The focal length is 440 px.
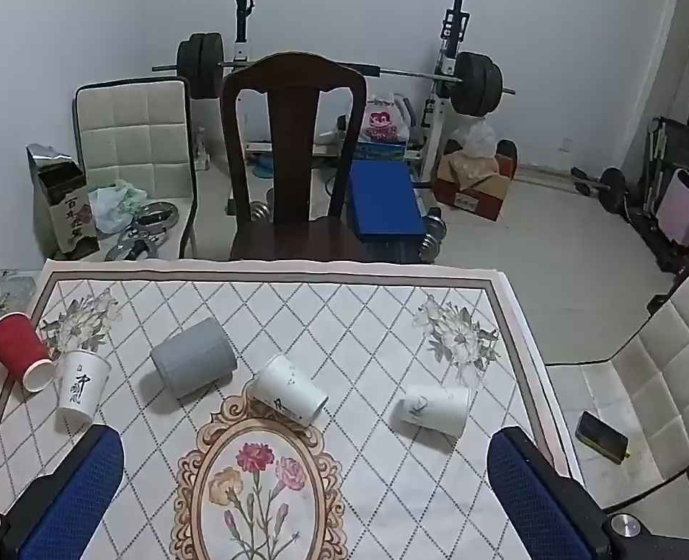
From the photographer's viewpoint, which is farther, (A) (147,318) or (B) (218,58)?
(B) (218,58)

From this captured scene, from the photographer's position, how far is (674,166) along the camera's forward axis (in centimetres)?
230.3

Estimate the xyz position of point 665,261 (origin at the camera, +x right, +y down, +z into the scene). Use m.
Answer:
(2.054, -0.149, 2.292)

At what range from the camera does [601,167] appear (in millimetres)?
2827

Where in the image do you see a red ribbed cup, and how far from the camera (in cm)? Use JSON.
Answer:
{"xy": [20, 351], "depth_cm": 53.5}

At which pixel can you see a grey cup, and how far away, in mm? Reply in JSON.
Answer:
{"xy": [193, 367], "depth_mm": 568}

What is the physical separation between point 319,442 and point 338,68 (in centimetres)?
103.9

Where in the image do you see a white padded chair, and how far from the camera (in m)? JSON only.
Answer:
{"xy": [683, 383], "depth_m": 0.872}

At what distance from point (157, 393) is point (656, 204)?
10.322 ft

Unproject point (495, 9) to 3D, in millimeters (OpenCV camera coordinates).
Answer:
(851, -1474, 2006)

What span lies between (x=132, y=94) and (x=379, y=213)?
1.091 meters

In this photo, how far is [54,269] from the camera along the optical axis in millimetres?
748

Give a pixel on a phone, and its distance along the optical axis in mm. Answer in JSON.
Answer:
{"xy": [602, 437], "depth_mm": 954}

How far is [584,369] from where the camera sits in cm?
111.9

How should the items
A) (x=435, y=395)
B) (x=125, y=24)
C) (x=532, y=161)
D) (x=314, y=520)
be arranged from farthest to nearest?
(x=532, y=161)
(x=125, y=24)
(x=435, y=395)
(x=314, y=520)

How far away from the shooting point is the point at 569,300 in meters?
1.992

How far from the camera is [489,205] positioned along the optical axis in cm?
231.0

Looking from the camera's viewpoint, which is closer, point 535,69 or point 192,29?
point 192,29

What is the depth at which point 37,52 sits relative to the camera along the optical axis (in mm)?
934

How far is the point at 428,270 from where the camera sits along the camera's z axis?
33.88 inches

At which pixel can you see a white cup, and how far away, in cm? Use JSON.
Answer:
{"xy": [290, 390], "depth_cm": 56.9}

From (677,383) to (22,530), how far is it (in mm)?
1267
